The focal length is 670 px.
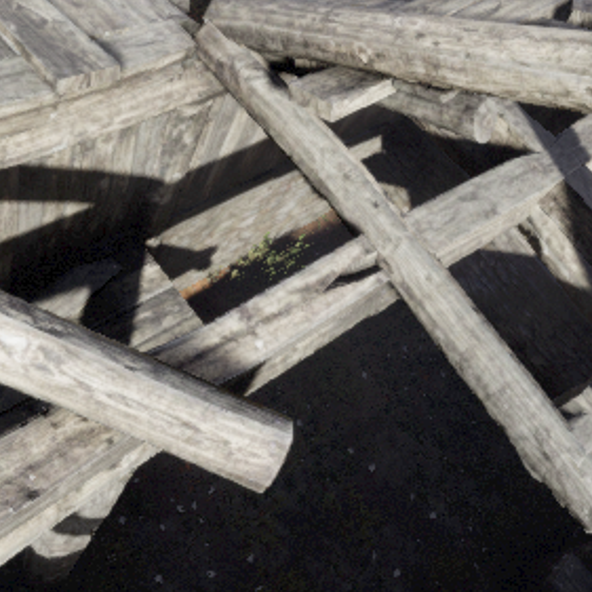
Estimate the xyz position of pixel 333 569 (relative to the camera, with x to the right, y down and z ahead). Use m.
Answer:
(0.50, 3.74, 9.42)

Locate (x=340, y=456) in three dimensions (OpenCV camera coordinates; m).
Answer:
(0.64, 2.38, 10.22)

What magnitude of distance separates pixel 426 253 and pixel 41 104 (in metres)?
3.04

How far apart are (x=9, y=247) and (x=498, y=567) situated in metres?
8.27

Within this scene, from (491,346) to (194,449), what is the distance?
239 cm

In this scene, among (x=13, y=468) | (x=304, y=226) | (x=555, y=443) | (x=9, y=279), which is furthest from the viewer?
(x=304, y=226)

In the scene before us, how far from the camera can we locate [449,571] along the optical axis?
9999 millimetres

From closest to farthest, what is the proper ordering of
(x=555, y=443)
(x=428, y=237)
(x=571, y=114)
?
(x=555, y=443)
(x=428, y=237)
(x=571, y=114)

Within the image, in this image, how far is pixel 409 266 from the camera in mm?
5059

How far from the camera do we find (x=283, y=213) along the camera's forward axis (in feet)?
36.2

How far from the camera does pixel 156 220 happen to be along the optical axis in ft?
25.1

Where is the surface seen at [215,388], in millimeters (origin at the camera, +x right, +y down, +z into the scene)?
(-448, 506, 3716)

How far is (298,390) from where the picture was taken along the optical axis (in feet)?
34.0

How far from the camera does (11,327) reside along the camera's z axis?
3347 mm

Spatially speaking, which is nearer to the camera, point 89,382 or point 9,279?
point 89,382

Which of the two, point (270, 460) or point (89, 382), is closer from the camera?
point (89, 382)

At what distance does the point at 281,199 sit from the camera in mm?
10401

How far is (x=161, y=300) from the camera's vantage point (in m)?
7.63

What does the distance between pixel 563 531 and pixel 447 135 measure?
7.13m

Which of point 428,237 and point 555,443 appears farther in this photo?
point 428,237

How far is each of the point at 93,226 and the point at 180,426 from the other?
4212 millimetres

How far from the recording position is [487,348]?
4.90 metres

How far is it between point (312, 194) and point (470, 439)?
4745 mm
